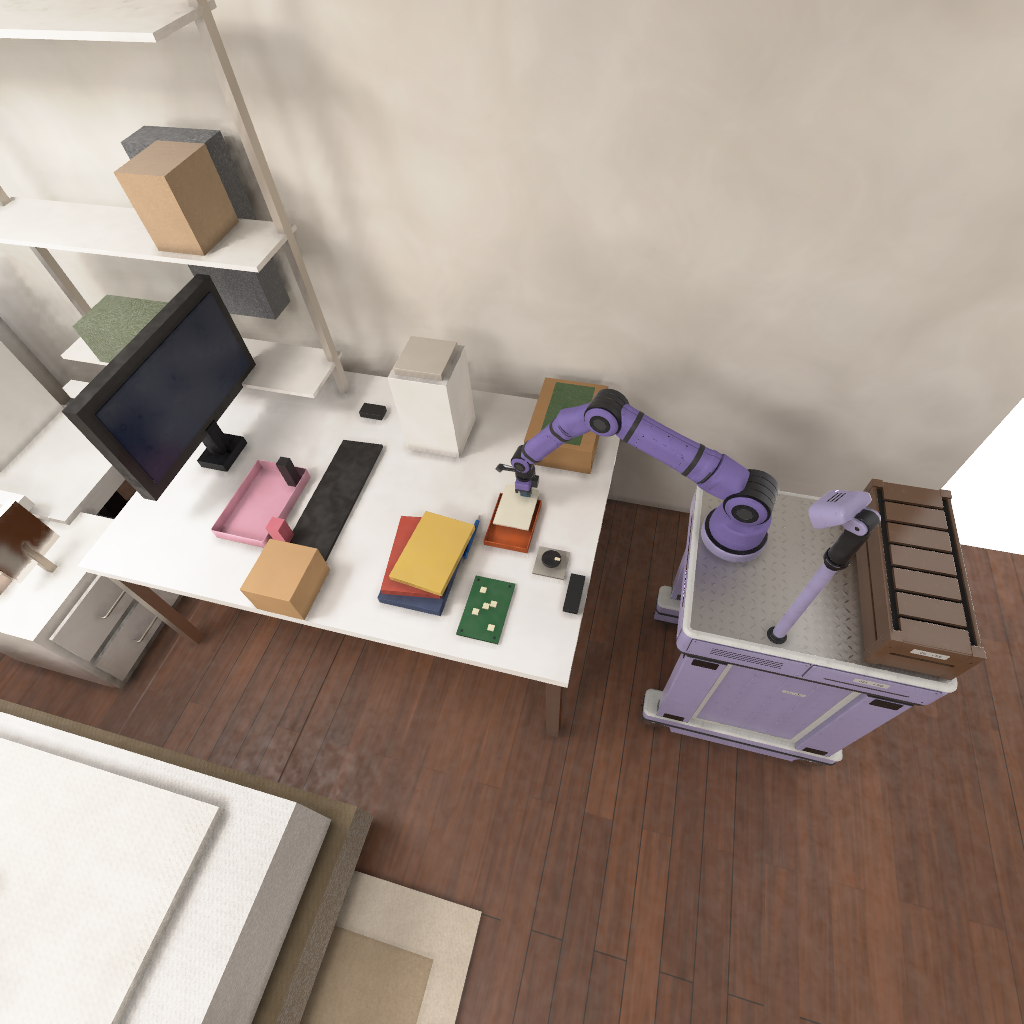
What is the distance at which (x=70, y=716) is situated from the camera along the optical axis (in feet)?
8.302

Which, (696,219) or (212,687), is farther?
(212,687)

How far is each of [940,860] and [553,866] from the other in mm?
1380

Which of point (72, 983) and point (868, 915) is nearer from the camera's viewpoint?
point (72, 983)

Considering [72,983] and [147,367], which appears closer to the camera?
[72,983]

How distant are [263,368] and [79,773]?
1566mm

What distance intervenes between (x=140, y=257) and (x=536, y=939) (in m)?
2.689

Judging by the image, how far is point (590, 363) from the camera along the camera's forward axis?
7.794 ft

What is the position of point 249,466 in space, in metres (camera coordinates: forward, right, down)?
(2.337, -1.062, -0.184)

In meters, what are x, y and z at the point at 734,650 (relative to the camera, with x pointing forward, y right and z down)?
(1.608, 0.619, 0.385)

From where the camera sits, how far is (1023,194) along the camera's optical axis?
154.7 cm

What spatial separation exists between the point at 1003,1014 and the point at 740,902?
31.68 inches

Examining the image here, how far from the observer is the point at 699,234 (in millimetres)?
1849

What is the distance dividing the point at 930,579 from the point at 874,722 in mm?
530

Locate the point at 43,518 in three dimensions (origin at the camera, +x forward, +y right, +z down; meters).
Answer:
(2.467, -2.001, 0.028)

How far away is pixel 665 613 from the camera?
99.36 inches

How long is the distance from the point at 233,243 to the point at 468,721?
6.560 ft

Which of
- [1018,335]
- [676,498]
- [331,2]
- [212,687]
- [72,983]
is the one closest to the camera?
[72,983]

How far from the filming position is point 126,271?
8.658 ft

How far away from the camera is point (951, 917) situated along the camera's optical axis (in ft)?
6.454

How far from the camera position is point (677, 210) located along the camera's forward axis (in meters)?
1.807

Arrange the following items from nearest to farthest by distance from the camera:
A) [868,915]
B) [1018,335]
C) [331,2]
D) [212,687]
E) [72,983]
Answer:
[72,983] < [331,2] < [1018,335] < [868,915] < [212,687]

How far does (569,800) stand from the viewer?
2236mm
